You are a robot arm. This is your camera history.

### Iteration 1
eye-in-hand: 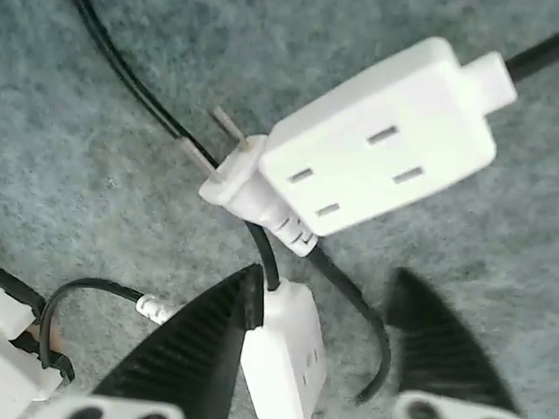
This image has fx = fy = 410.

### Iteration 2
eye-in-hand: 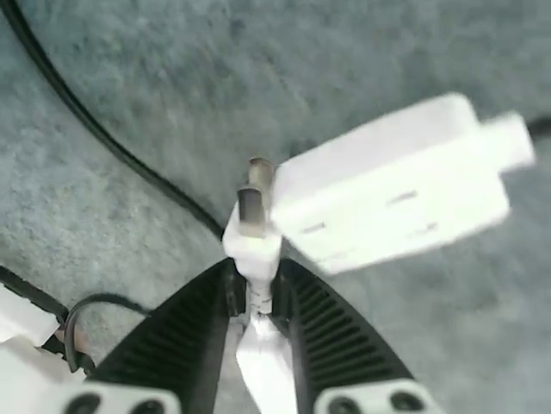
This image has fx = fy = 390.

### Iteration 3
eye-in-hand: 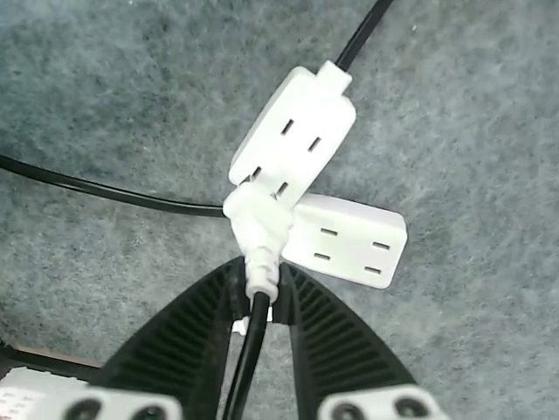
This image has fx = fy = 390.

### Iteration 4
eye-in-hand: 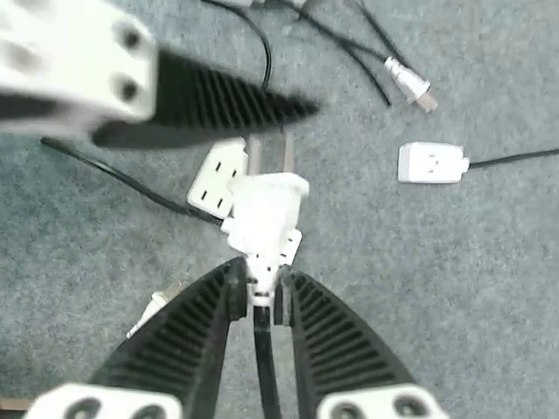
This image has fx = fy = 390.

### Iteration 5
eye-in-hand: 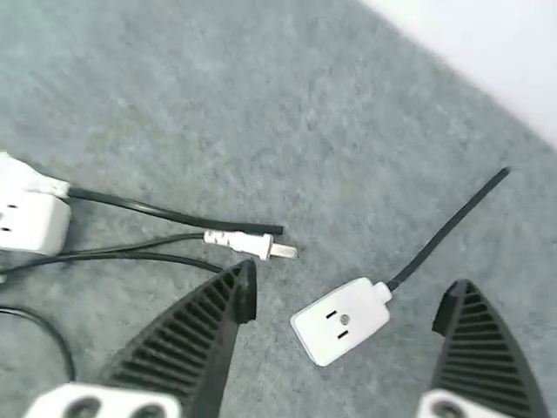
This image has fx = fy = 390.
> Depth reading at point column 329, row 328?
211 millimetres.
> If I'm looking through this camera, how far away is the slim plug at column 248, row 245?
217 millimetres.
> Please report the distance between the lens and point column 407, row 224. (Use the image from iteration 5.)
254 millimetres.
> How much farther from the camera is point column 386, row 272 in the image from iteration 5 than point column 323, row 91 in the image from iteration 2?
148 millimetres.
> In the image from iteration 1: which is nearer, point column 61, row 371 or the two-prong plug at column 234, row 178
The two-prong plug at column 234, row 178.
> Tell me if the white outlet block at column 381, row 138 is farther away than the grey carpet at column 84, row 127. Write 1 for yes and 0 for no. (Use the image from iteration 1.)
0
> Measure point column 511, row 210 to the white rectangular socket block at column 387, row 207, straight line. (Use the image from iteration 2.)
38 millimetres.
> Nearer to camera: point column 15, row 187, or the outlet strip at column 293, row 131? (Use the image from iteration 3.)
The outlet strip at column 293, row 131.
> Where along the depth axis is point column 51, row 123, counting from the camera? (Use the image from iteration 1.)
139 millimetres.
